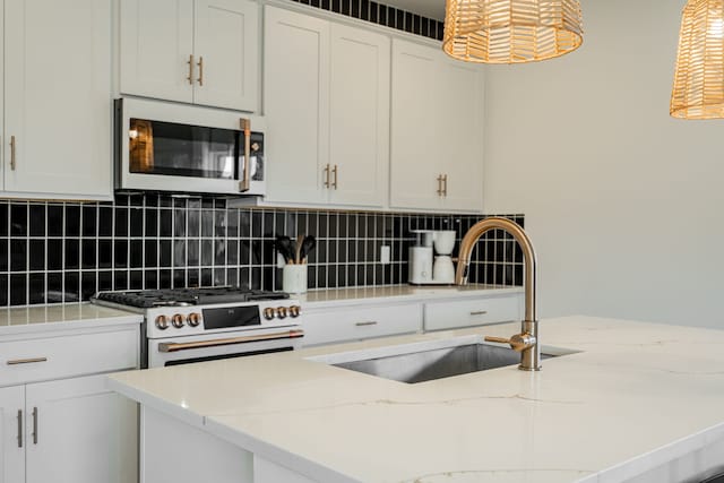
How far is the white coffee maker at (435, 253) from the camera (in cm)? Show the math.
Edges: (432, 229), (432, 284)
Actual span: about 33.9 cm
Span in the image = 284 - 229 = 55 px
Focal length: about 690 px
Distance from the camera = focal length * actual span / span in the image = 690 * 33.9 / 55 = 425.3 cm
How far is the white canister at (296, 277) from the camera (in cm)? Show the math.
Edges: (294, 263), (294, 294)
Actual span: about 16.1 cm
Span in the image = 294 - 263 = 31 px
Distance from the camera = focal length * actual span / span in the image = 690 * 16.1 / 31 = 358.4 cm
